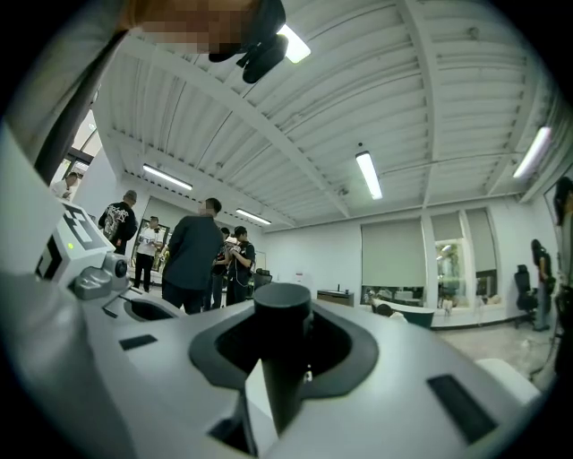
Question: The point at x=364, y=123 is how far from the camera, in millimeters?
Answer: 1289

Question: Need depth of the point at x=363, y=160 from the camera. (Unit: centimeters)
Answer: 152.1

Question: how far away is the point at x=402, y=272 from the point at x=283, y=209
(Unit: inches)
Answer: 138.5

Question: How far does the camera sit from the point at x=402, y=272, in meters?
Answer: 2.516

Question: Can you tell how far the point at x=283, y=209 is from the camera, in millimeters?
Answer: 3932

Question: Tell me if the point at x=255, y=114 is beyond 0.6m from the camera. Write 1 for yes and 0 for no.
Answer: 1

